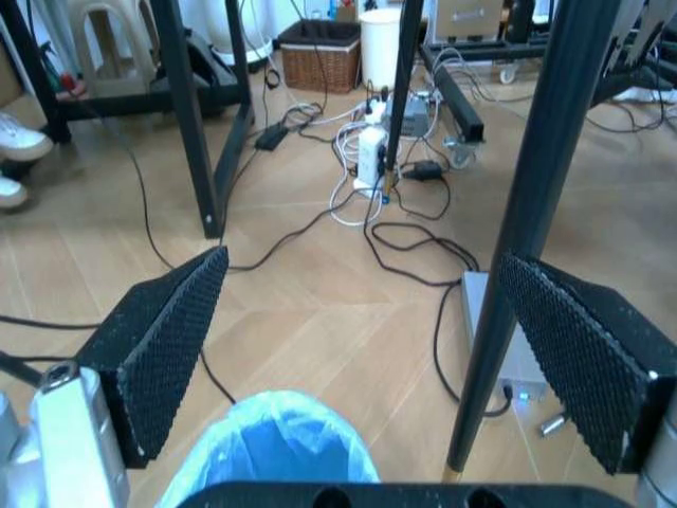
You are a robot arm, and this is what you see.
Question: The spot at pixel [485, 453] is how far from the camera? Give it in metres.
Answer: 0.650 metres

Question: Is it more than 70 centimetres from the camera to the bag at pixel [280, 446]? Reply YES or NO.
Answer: NO

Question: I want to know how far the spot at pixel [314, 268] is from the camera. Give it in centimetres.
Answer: 99.8 centimetres

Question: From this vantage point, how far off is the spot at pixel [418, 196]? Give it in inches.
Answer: 47.6 inches

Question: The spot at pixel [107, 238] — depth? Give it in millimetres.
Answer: 1139 millimetres

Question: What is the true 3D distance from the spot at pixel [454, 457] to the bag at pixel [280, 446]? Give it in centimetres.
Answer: 26.5 centimetres

